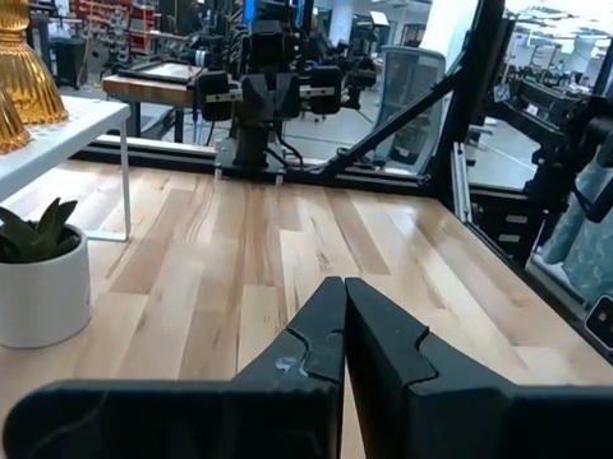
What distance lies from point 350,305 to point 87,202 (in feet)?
1.93

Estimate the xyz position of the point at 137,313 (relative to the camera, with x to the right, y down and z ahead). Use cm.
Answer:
(-15.3, 7.6, 37.2)

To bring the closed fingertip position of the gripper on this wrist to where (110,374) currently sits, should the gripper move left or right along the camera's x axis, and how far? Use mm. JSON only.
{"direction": "left", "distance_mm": 156}

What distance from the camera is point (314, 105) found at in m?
0.58

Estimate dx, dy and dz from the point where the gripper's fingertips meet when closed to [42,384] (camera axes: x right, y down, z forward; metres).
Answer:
(-0.197, 0.090, 0.180)

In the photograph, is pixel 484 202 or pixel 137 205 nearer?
pixel 137 205

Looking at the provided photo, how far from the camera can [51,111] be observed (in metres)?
0.33

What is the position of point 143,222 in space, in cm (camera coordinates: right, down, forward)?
(-21.8, -0.9, 55.4)

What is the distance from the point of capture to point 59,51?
2.81 meters

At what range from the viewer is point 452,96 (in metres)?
0.78

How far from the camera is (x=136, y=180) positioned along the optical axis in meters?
0.71

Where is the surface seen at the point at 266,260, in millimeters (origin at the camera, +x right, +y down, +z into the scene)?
(-49, 38, 505)

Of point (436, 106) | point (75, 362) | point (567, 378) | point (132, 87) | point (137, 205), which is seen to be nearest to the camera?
point (75, 362)

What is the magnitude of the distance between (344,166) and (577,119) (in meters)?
0.46

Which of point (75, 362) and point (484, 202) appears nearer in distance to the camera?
point (75, 362)

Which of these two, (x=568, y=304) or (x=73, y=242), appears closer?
(x=73, y=242)

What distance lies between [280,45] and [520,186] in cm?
67.5

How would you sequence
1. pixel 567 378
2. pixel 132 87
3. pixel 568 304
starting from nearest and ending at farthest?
pixel 567 378 → pixel 568 304 → pixel 132 87

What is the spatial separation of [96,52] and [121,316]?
3.07 metres

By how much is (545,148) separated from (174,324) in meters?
0.84

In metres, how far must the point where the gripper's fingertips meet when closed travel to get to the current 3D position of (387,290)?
0.39

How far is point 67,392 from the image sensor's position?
3.5cm

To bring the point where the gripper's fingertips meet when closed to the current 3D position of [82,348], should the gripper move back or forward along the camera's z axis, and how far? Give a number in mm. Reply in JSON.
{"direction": "forward", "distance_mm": 213}

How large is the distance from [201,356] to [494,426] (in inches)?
12.92

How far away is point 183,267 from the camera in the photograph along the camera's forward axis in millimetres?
461

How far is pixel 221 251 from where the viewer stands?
509mm

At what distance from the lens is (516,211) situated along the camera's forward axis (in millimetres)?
885
